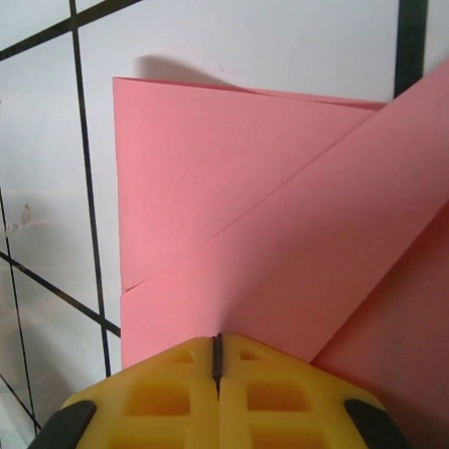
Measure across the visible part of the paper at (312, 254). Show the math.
Physical size ~ 4.5 cm
Edge pixels: (305, 102), (318, 350)
Size in the image = sqrt((318 - 305)**2 + (350 - 102)**2) = 248 px
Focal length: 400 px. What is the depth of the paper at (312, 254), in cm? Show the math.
Depth = focal length * physical size / size in the image = 400 * 4.5 / 248 = 7.3 cm
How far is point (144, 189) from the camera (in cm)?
10.4
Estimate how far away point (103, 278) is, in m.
0.137
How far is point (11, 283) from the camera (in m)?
0.219
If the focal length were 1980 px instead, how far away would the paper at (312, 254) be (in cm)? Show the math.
Depth = focal length * physical size / size in the image = 1980 * 4.5 / 248 = 35.9 cm
